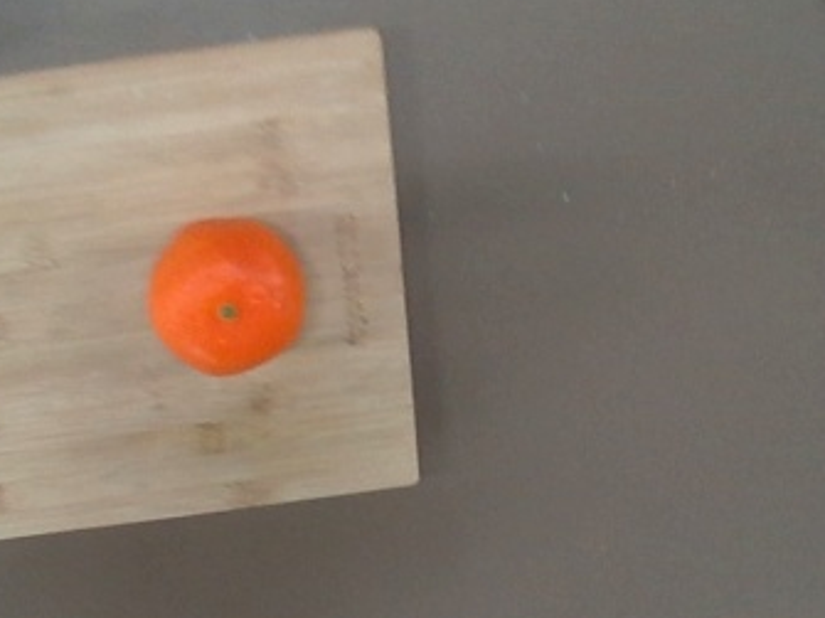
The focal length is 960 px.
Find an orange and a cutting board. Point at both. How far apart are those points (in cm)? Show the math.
Orange: pixel (227, 296), depth ≈ 42.7 cm
Cutting board: pixel (52, 178), depth ≈ 45.9 cm
Gap in the image plane ≈ 10.6 cm
Depth gap = 45.9 - 42.7 = 3.2 cm
Distance = √(gap in the image plane² + depth gap²) = √(10.6² + 3.2²) = 11.1 cm
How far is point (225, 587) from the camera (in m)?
0.567
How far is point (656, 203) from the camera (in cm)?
48.8
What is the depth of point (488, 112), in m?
0.467
